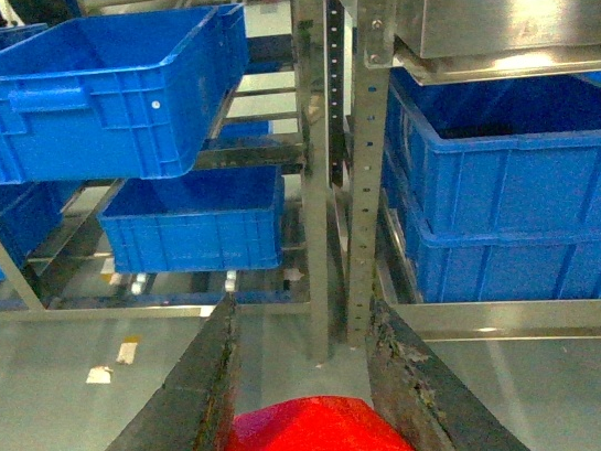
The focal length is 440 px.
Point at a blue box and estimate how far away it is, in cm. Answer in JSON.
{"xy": [207, 219], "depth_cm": 99.9}
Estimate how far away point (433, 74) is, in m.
0.55
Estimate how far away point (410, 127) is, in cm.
79.4
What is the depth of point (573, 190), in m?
0.66
